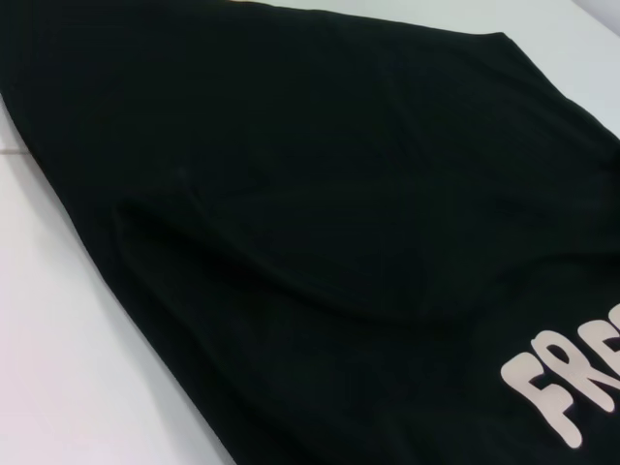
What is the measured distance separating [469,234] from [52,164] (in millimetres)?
232

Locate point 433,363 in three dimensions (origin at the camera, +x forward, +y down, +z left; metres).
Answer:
(0.273, 0.059, -0.060)

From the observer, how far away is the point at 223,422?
216mm

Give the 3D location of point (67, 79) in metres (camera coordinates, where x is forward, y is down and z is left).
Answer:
(0.323, -0.085, 0.128)

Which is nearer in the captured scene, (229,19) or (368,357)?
(368,357)

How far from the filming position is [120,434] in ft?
0.66

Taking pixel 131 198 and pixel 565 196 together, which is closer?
pixel 131 198

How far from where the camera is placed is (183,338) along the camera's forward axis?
0.23 metres

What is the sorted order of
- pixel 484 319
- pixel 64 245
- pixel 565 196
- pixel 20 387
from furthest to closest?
pixel 565 196
pixel 484 319
pixel 64 245
pixel 20 387

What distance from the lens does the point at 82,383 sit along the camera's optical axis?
0.21 metres

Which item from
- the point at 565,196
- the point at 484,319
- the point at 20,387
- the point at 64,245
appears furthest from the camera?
the point at 565,196

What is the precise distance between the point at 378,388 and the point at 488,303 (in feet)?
0.33

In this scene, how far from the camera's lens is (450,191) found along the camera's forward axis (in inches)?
15.08

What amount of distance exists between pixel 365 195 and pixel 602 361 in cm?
15.4

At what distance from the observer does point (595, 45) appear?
30.81 inches

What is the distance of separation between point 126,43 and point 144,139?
3.66 inches

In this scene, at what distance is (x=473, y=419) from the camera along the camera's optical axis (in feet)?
0.83

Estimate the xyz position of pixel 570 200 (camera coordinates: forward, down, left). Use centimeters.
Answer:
(43.4, -2.6, -19.4)

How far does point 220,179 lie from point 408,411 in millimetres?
152

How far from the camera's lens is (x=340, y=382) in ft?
0.79

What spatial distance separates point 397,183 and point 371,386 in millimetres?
156

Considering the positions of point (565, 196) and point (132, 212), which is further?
point (565, 196)

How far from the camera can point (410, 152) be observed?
0.40 meters
